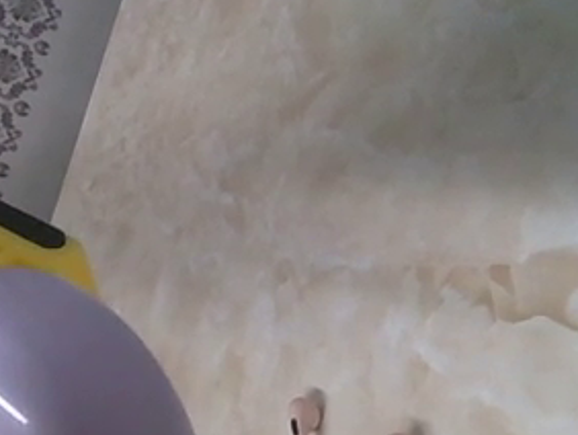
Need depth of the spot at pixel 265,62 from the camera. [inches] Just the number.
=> 18.8
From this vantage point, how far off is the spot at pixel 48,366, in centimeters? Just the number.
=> 8.9
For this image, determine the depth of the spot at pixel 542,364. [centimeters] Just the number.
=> 26.7
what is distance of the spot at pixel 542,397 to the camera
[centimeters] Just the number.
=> 26.3
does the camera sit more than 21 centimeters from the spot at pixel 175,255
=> Yes.
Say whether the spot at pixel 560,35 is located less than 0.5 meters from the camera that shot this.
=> Yes.
